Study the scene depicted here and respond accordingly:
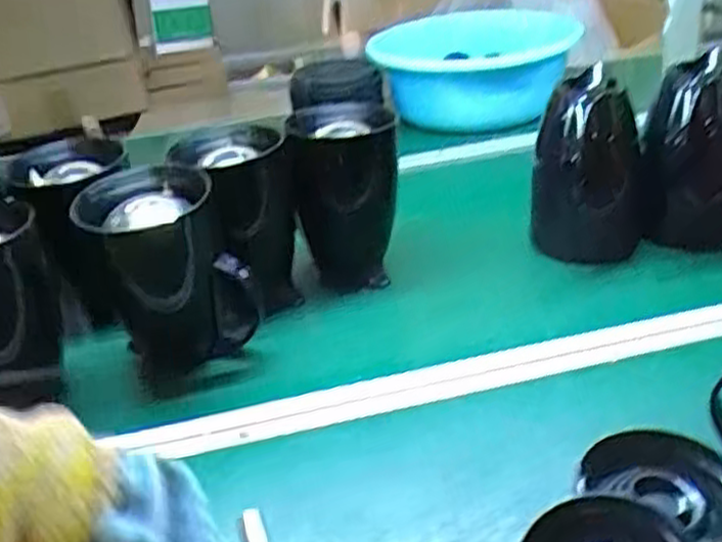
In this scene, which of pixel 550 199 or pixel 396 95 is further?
pixel 396 95

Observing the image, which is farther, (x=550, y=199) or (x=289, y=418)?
(x=550, y=199)

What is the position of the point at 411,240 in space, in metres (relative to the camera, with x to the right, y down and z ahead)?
(0.064, -0.038, 0.968)

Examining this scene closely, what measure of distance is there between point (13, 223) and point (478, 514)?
0.49 metres

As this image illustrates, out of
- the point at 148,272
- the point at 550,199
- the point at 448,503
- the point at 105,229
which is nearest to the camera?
the point at 448,503

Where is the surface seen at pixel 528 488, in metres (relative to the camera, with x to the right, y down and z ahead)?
(0.133, 0.173, 0.615)

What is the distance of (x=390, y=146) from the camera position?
896 mm

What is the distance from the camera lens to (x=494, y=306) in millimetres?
954

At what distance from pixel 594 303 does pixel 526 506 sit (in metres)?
0.41

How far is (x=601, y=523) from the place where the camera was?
0.52m

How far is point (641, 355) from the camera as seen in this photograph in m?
0.75

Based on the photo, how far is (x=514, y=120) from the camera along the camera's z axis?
4.527 feet

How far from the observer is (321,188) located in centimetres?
91.3

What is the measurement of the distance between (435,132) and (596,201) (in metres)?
0.46

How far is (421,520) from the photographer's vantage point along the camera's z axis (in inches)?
23.78

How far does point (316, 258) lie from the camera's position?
101.1cm

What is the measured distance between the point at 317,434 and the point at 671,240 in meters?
0.54

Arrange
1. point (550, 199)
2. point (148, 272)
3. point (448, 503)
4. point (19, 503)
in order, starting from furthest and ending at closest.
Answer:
point (550, 199), point (148, 272), point (448, 503), point (19, 503)

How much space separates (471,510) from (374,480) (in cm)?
8.9

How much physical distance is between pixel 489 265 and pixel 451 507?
1.397 feet

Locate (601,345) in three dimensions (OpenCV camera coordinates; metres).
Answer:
(0.239, 0.074, 0.766)

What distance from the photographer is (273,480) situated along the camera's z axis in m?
0.66

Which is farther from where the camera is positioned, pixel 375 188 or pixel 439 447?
pixel 375 188
